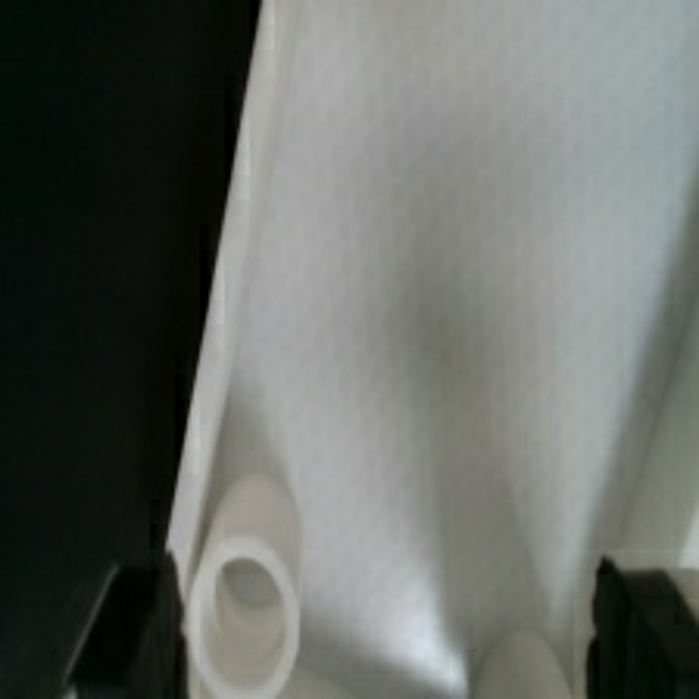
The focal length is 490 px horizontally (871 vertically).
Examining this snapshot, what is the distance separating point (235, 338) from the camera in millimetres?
156

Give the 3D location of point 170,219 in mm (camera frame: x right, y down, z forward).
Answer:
(-59, -22, 158)

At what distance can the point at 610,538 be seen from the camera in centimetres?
17.7

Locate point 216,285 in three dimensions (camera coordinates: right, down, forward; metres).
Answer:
(-0.038, -0.009, 0.135)

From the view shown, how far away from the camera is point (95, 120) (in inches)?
6.01

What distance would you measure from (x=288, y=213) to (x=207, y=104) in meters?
0.03

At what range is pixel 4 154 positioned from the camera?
0.503 ft

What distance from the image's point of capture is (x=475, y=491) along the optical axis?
0.17 metres

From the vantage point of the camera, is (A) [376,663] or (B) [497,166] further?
(A) [376,663]

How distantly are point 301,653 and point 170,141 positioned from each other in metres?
0.11

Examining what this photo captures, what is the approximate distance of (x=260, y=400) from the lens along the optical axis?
16.7cm

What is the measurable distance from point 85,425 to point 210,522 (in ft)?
0.15

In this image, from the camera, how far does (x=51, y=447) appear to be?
0.17 m

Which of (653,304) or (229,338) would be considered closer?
(229,338)

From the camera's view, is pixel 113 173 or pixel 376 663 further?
pixel 376 663

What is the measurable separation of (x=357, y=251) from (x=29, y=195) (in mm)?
104

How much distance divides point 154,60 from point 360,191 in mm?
67

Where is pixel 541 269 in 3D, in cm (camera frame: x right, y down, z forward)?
(6.2, -1.4, 16.3)

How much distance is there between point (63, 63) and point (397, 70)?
0.10 meters

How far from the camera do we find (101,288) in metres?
0.16

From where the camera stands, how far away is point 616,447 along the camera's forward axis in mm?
173
